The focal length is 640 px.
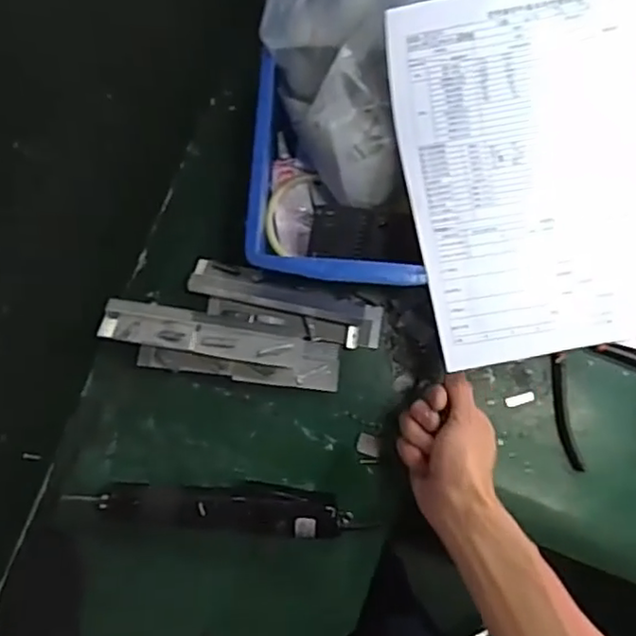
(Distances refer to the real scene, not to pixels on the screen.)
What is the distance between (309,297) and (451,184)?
161 mm

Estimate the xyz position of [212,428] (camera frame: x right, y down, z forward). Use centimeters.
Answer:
(-9.7, 10.1, 59.1)

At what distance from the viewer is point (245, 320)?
58.6 centimetres

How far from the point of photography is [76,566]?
1.872 ft

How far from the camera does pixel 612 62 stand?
20.17 inches

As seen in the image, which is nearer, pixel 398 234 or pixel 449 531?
pixel 449 531

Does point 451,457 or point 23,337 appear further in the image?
point 23,337

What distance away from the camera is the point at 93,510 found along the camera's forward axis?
22.32 inches

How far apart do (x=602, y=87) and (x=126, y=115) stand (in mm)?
472

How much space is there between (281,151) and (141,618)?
0.434m

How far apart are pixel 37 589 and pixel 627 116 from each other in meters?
0.639

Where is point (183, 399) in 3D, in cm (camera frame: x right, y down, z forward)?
(-12.4, 7.5, 59.3)

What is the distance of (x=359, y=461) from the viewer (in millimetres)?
585

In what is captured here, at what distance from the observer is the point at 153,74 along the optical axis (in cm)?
71.3

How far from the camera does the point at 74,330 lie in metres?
0.649

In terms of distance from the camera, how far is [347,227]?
563mm

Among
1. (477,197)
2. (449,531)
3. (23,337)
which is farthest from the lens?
(23,337)

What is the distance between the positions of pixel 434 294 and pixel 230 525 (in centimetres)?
26.2

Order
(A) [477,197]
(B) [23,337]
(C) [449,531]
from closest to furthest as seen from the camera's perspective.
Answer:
(C) [449,531] < (A) [477,197] < (B) [23,337]

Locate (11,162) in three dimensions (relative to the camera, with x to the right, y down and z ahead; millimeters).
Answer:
(-294, -149, 619)

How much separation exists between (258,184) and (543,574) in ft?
1.174

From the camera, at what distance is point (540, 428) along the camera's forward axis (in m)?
0.591

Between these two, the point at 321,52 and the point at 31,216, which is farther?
the point at 31,216
